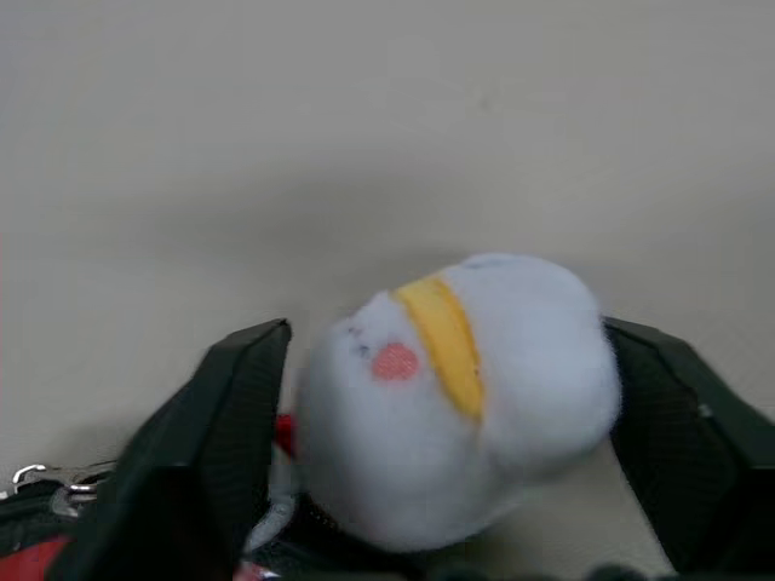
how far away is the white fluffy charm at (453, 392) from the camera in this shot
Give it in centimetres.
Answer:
7.6 centimetres
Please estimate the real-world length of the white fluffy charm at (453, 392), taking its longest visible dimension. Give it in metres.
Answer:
0.065 metres
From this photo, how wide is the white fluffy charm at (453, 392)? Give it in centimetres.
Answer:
4.4 centimetres
